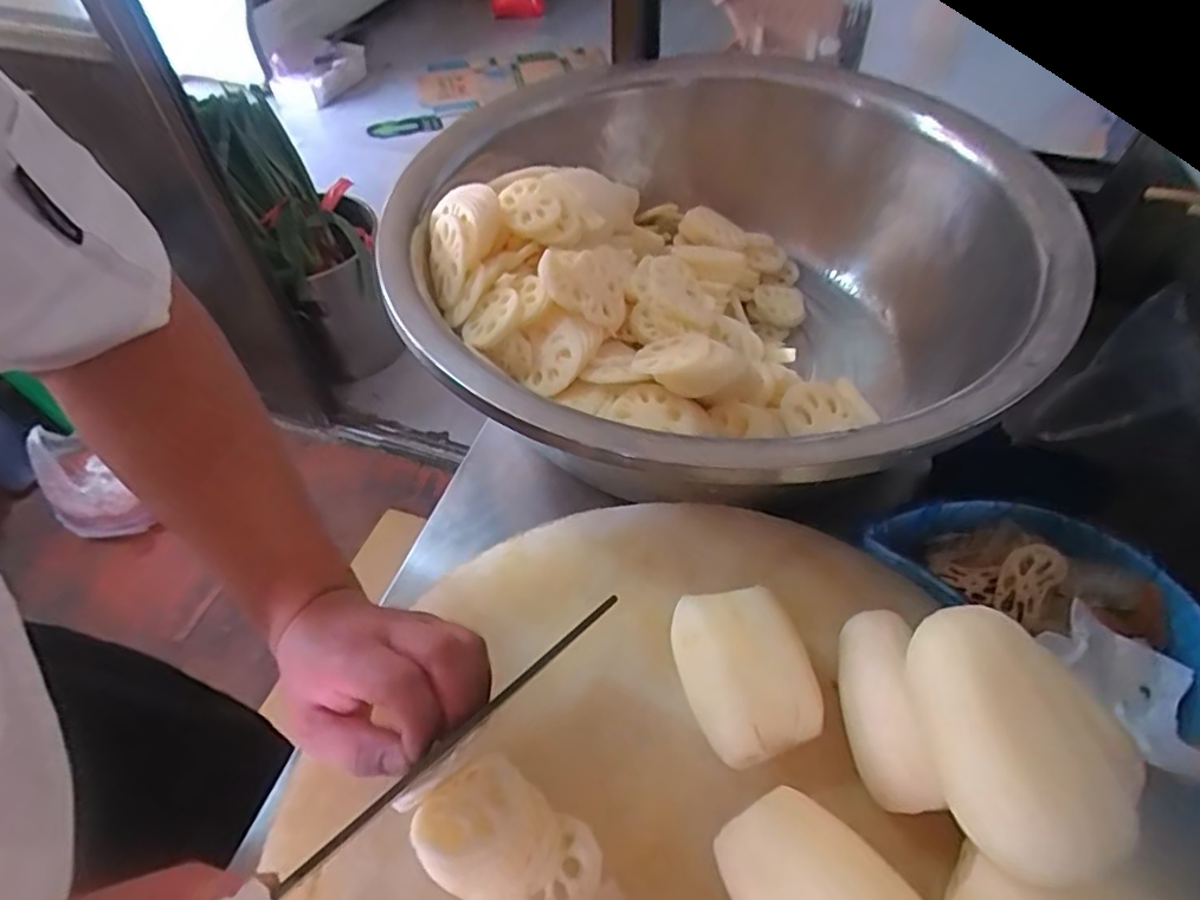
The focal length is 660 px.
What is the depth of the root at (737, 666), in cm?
39.5
